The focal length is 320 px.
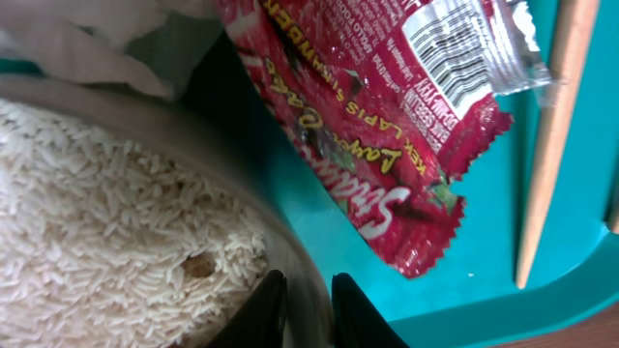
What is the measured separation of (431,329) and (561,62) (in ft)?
0.421

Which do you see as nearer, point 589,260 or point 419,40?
point 419,40

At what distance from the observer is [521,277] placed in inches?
5.72

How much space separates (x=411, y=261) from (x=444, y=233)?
1.1cm

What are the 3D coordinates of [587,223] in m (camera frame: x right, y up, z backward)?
(0.124, -0.022, -0.139)

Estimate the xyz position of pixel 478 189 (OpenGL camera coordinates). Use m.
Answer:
(0.064, -0.006, -0.118)

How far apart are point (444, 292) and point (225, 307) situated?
0.102 m

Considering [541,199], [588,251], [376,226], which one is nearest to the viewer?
[376,226]

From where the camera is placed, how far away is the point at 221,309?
0.108 metres

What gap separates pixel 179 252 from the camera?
9.2 centimetres

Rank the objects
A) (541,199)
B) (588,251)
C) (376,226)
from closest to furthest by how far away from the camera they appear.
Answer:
1. (376,226)
2. (541,199)
3. (588,251)

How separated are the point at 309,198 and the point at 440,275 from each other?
78 millimetres

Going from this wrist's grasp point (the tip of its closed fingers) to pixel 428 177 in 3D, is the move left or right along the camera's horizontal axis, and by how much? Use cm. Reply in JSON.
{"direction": "right", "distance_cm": 3.1}

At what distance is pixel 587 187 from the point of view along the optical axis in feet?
0.416

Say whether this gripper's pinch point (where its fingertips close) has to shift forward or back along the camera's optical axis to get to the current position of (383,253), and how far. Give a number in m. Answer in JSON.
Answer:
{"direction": "back", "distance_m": 0.024}

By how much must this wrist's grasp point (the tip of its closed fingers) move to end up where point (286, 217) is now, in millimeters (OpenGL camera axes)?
(-7, 19, -13)

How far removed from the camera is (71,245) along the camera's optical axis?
0.085m

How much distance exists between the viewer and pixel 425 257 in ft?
0.248

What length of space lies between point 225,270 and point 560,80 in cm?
11.0

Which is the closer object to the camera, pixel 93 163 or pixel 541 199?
pixel 93 163

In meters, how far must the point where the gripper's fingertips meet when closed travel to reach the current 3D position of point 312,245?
0.027

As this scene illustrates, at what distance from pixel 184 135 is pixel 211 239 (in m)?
0.033

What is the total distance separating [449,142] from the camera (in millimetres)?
87

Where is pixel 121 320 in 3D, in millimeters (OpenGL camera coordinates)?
(-59, -45, -96)

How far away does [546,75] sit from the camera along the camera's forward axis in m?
0.079

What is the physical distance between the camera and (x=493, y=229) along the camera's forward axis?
13.1 centimetres

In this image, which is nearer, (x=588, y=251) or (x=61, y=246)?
(x=61, y=246)
